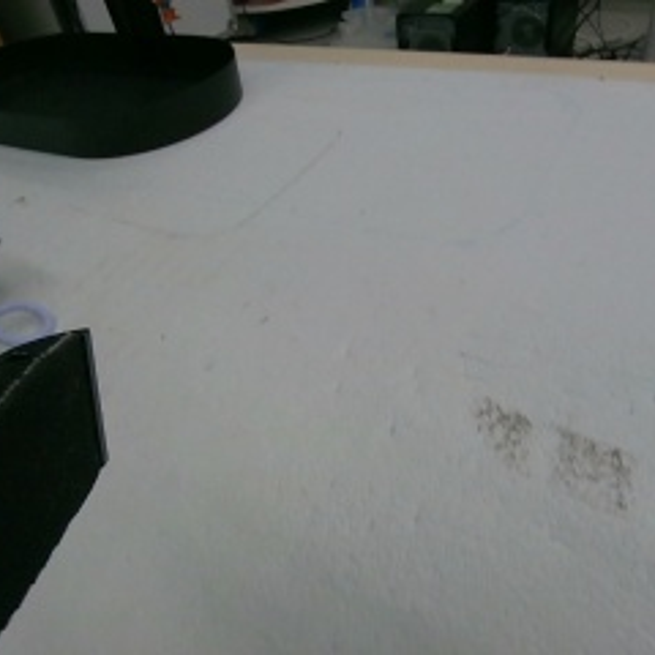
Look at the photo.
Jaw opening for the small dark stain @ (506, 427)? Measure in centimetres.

1.7 cm.

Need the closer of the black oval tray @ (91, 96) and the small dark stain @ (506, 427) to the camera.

The small dark stain.

